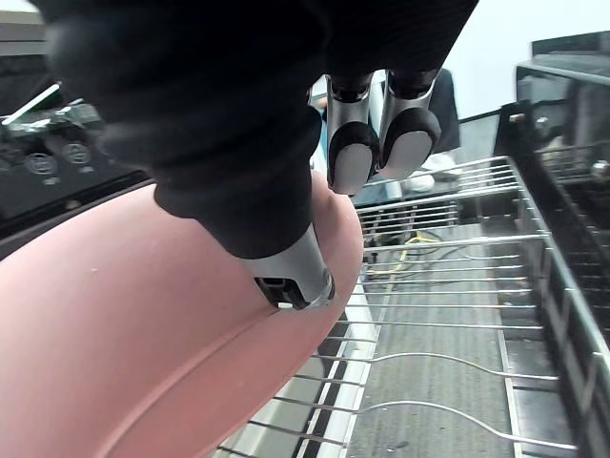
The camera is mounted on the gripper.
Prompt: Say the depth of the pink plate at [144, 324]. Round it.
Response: 9 cm

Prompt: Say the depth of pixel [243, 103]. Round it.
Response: 5 cm

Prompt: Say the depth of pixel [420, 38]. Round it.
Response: 8 cm

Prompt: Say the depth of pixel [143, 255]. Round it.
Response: 10 cm

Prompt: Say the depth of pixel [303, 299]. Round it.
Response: 10 cm

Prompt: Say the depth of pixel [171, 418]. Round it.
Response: 10 cm

